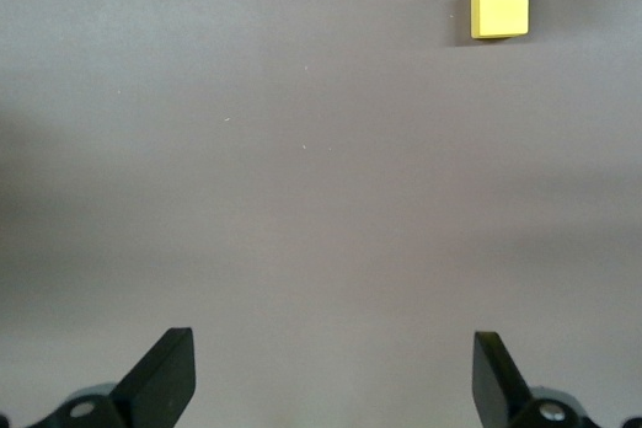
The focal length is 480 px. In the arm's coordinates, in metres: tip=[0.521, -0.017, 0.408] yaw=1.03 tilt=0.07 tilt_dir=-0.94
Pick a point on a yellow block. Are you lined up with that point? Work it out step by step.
Yellow block: pixel (498, 5)
Where the gripper would land: (366, 158)
Error right in the picture ≈ 0.139 m
Error up in the picture ≈ 0.164 m
Picture right, in the arm's axes = (cos(yaw), sin(yaw)) = (cos(1.03), sin(1.03)) = (0.515, 0.857)
Picture up, in the arm's axes = (-sin(yaw), cos(yaw)) = (-0.857, 0.515)
Move = error right × picture right + error up × picture up = 0.139 × (0.515, 0.857) + 0.164 × (-0.857, 0.515) = (-0.069, 0.204) m
New position = tip + move = (0.521, -0.017) + (-0.069, 0.204) = (0.452, 0.187) m
Distance to move = √((-0.069)² + 0.204²) = 0.215 m
Lined up (within 0.02 m)? 0.215 ≥ 0.02, so no
